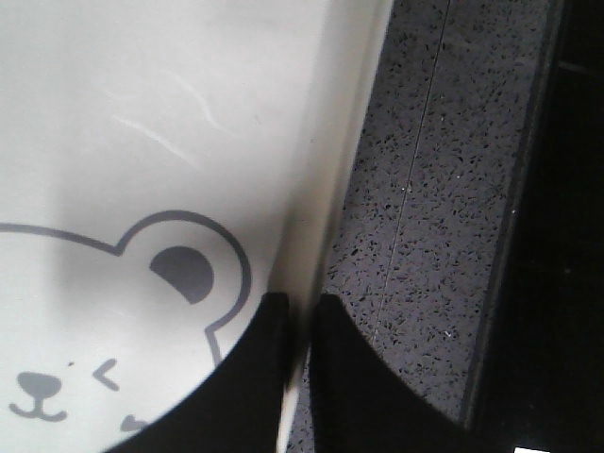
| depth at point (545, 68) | 9.8 inches |
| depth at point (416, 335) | 9.6 inches |
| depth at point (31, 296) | 5.0 inches |
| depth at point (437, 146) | 9.6 inches |
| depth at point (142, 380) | 5.3 inches |
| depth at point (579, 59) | 9.7 inches |
